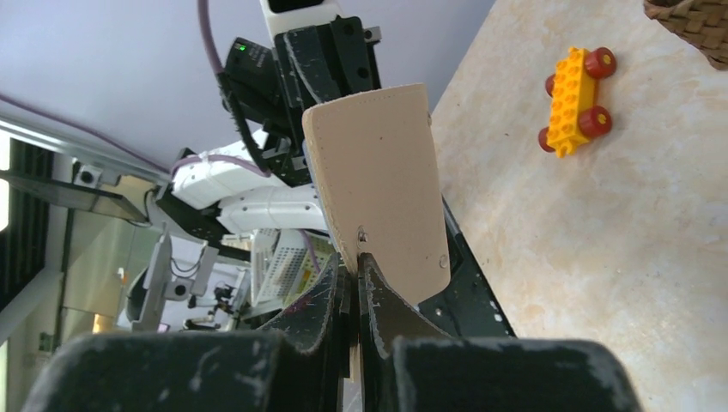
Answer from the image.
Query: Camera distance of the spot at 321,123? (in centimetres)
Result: approx. 13.4 cm
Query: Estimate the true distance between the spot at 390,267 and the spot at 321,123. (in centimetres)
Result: approx. 6.6 cm
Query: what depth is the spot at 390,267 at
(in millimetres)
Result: approx. 157 mm
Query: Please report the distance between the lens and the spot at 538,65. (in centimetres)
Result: approx. 46.2 cm
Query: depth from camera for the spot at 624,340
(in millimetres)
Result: approx. 266 mm
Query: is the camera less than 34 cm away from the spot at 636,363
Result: yes
